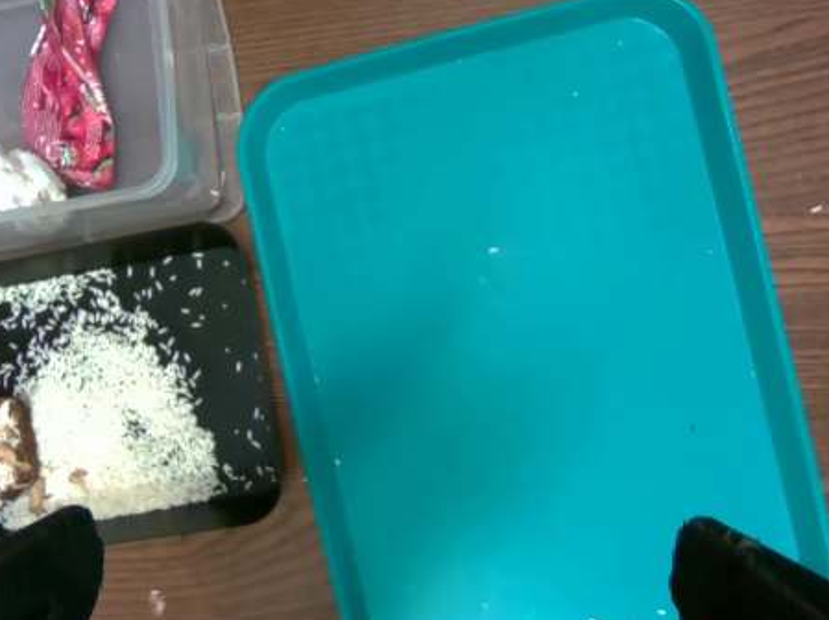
Is the teal tray at x=536, y=366 leftwards compared to the claw? Write 1 for yes and 0 for no.

0

Would the gripper still be short of the teal tray at x=536, y=366 after advancing 53cm in the direction it points? Write 1 for yes and 0 for no.

0

